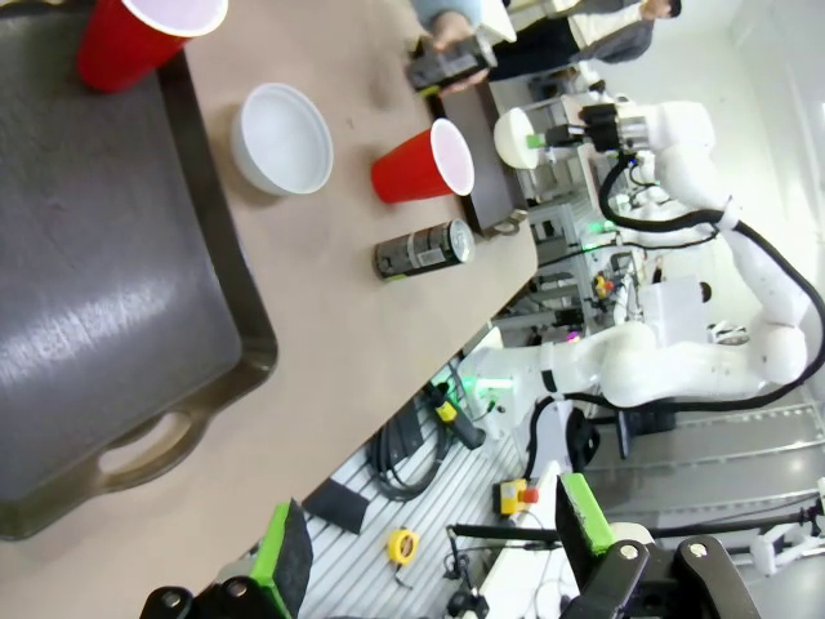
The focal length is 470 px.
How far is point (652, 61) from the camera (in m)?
3.238
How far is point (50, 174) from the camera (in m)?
0.250
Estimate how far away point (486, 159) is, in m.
0.933
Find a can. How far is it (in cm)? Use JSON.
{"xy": [442, 245], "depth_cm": 50.2}
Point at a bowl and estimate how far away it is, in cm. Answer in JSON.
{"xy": [281, 141], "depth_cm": 44.7}
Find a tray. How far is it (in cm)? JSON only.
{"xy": [133, 315], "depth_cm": 30.4}
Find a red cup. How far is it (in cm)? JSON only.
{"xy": [431, 167], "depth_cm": 51.9}
